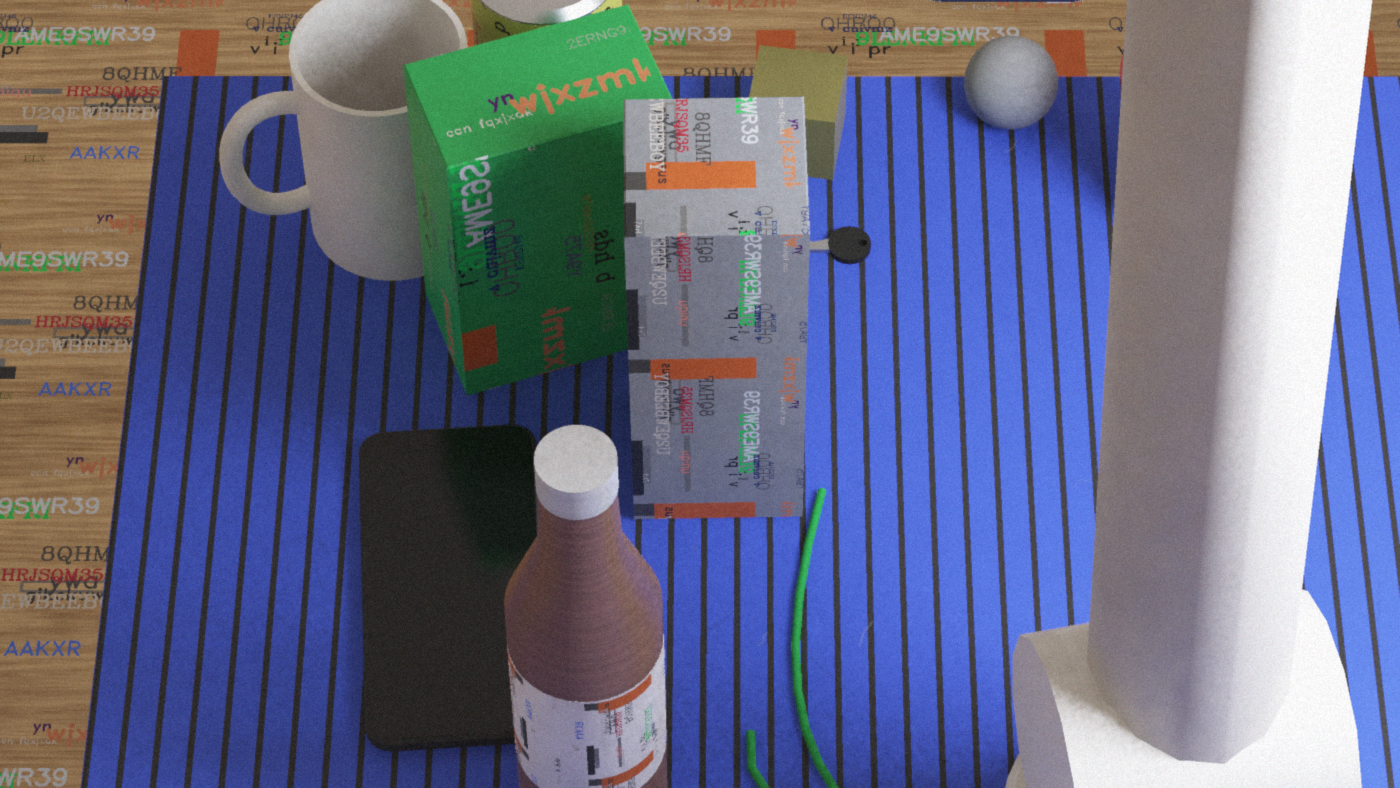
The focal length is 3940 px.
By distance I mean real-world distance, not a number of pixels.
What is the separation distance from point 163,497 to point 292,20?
4.445ft

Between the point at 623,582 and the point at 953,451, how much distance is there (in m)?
0.28

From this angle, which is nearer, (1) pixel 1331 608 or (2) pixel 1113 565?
(2) pixel 1113 565

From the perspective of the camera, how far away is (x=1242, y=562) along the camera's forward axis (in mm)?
1374

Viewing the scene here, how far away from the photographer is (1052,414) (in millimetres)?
1712

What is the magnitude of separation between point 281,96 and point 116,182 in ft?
4.06

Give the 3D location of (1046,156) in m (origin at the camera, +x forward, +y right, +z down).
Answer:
(1.799, 0.158, -0.108)

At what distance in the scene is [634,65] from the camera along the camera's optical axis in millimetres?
1627

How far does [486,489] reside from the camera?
1680mm

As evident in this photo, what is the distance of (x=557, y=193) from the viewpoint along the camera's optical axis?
5.354 feet

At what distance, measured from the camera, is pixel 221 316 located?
174.7 cm

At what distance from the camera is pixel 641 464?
164.7 cm

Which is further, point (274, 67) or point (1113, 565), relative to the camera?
point (274, 67)

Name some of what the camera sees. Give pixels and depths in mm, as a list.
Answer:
- box [527,193]: 1625 mm
- bottle [585,631]: 1462 mm

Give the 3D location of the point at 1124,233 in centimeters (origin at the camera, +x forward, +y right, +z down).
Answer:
(129.4, 13.9, -5.3)

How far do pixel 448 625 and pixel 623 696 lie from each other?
0.539 ft

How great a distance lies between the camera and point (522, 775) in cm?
156.7

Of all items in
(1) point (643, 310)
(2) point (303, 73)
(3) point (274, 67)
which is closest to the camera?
(1) point (643, 310)
